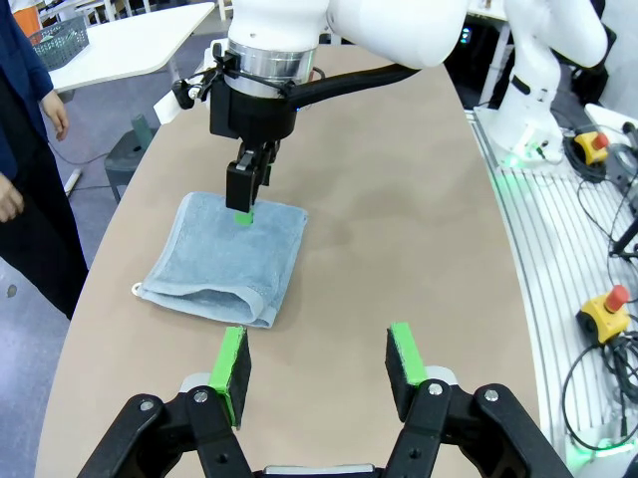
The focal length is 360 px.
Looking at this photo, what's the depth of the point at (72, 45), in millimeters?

That's 969 millimeters.

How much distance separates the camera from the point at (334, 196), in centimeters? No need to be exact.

Close to 52 centimeters.

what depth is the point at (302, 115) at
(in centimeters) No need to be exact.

Estimated at 64 centimeters.

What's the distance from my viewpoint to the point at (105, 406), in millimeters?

Looks like 346 millimeters.

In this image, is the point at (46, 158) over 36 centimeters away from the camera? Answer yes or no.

yes

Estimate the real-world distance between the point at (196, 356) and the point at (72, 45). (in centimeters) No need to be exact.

I'd say 130 centimeters.

